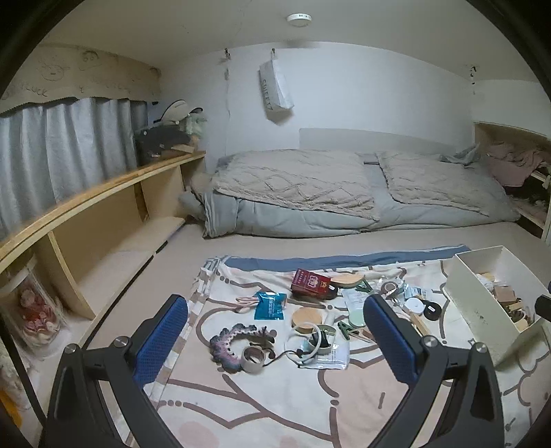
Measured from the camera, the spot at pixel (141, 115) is 923 millimetres away.
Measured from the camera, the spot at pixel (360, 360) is 327 millimetres away.
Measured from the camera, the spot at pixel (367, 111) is 1001 millimetres away.
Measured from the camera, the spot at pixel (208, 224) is 788 millimetres away.
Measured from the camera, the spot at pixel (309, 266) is 592 millimetres away.
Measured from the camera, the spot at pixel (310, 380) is 307 millimetres away.
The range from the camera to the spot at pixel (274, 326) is 437 millimetres.
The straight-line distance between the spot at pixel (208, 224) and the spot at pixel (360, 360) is 681 millimetres.
